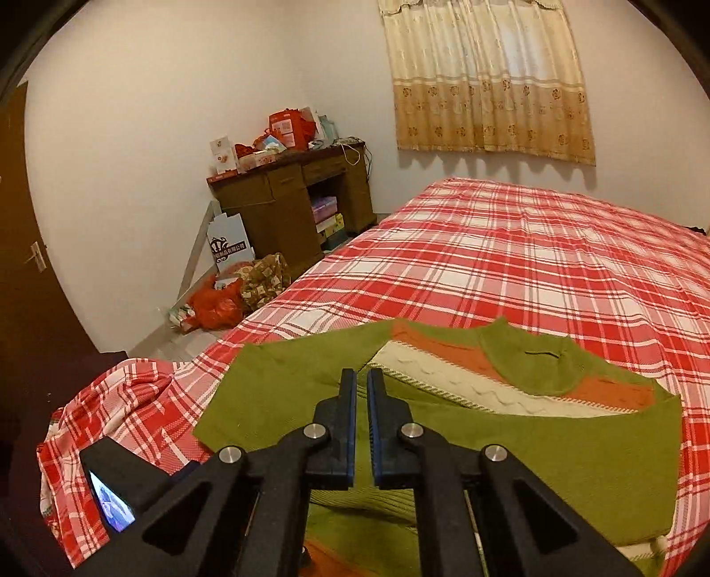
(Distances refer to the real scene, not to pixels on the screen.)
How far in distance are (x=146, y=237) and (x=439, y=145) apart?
2067 mm

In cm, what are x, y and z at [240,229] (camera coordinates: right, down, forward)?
(-75.5, -48.7, 159.5)

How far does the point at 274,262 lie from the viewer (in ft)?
4.86

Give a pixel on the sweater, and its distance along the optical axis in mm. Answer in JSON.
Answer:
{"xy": [533, 444], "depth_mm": 176}

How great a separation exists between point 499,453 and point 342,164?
208.9 cm

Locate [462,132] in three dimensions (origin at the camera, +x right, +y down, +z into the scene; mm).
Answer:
(744, -1233, 1551)

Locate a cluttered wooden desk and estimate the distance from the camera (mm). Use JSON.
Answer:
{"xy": [288, 195], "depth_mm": 1476}

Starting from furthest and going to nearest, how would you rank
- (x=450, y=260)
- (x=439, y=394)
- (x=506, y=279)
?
(x=450, y=260) → (x=506, y=279) → (x=439, y=394)

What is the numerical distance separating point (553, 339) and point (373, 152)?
87.54 inches

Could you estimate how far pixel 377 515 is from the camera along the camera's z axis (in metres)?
0.16

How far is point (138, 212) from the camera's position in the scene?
3.719 ft

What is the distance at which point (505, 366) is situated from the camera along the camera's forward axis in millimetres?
258

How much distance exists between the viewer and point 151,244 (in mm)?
1261

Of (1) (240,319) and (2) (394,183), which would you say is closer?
(1) (240,319)

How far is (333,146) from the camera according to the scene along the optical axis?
1.76 m

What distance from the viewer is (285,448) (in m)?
0.07

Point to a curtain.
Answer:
[487, 79]

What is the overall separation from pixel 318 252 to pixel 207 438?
1656 mm

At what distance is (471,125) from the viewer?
147.8cm

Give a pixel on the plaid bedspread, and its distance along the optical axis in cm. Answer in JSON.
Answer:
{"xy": [533, 249], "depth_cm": 47.2}

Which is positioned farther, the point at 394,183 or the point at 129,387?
the point at 394,183

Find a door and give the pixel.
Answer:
(26, 266)

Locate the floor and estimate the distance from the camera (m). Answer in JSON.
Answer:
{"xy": [194, 345], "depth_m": 1.374}
